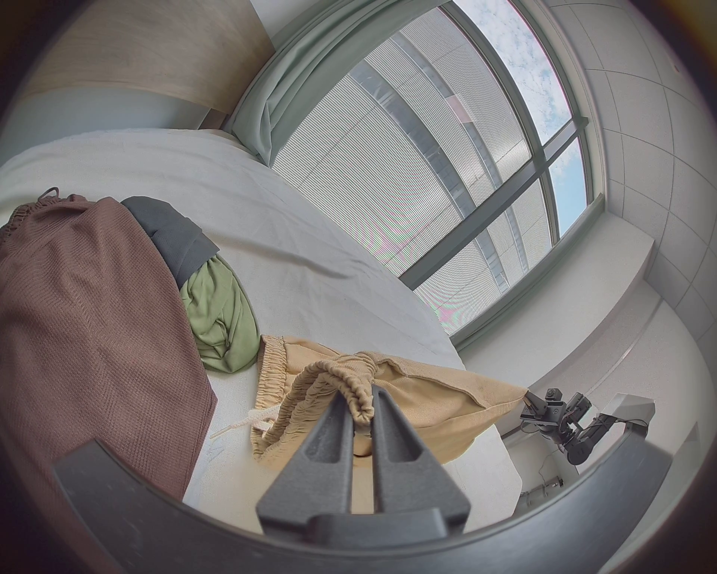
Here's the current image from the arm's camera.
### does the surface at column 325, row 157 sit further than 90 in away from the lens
No.

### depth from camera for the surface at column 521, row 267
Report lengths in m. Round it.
1.64 m.

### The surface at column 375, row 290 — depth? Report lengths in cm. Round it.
77 cm.

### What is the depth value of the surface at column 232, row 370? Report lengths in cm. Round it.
18 cm.

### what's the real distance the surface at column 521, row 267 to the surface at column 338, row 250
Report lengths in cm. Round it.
198 cm.

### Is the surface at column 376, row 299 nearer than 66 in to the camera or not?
Yes.

